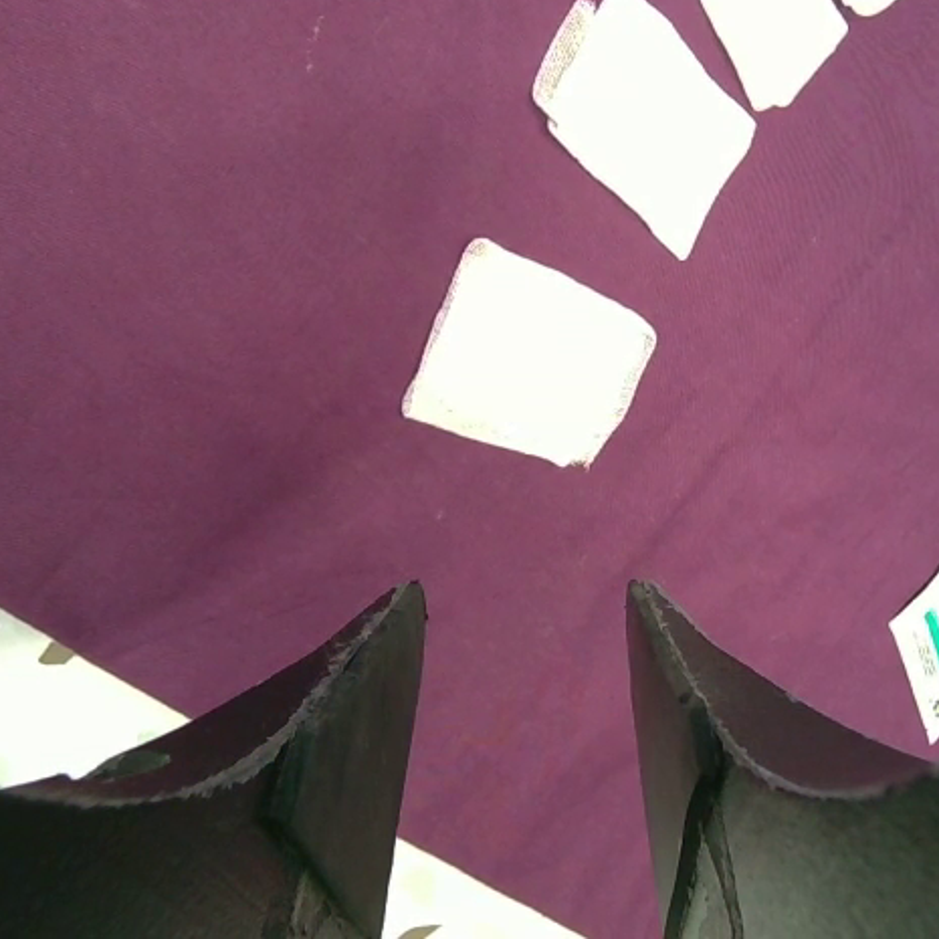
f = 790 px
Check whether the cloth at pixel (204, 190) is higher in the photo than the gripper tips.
Yes.

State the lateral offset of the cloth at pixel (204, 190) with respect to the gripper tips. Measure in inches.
2.8 in left.

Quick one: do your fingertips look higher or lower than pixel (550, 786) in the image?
Higher.

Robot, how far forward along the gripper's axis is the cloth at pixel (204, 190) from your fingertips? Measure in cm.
7.7 cm.

